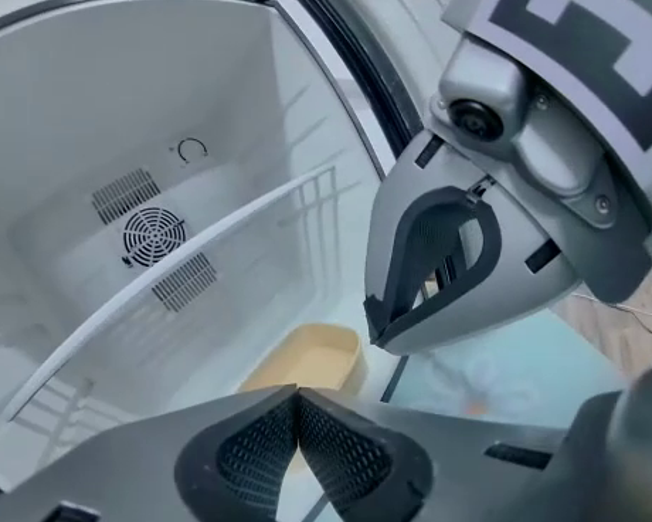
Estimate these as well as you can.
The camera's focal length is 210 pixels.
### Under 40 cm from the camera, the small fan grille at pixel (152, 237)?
Yes

